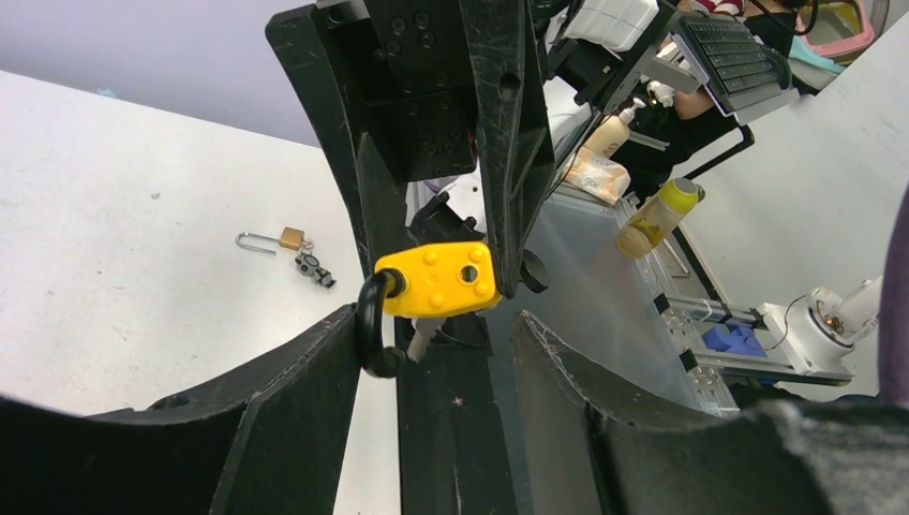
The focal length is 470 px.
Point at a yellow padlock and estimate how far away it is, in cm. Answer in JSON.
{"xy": [446, 268], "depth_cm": 17.0}
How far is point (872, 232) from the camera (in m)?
1.85
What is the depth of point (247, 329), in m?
0.53
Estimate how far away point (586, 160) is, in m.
1.03
